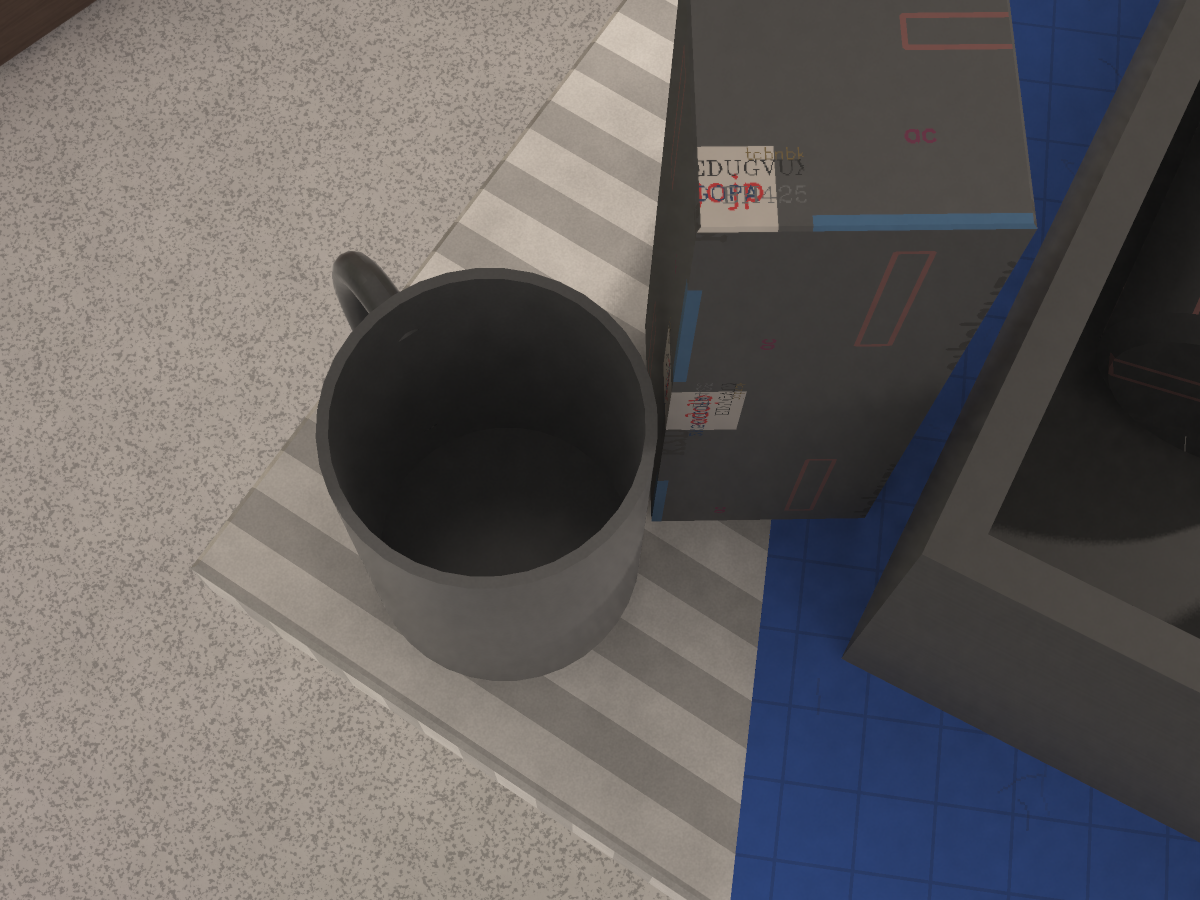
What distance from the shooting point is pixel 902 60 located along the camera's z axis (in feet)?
1.061

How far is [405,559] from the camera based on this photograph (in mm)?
376

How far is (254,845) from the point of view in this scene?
122.2 cm

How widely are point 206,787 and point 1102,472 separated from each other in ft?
2.968

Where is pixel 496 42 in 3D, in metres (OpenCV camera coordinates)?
(-0.095, -0.374, 1.460)

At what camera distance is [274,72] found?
1.446 meters

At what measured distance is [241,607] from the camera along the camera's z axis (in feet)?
1.659

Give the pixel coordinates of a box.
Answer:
[824, 242]

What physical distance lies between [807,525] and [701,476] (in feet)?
0.191

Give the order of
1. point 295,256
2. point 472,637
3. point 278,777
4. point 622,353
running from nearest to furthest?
point 622,353
point 472,637
point 278,777
point 295,256

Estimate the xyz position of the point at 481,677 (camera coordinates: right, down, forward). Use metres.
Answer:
(-0.036, 0.069, 0.479)

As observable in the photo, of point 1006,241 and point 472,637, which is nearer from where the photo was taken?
point 1006,241

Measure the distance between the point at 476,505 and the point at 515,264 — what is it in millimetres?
86

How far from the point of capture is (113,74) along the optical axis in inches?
56.81

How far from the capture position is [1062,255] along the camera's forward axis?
1.330 feet

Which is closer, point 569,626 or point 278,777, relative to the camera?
point 569,626

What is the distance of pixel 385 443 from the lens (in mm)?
460
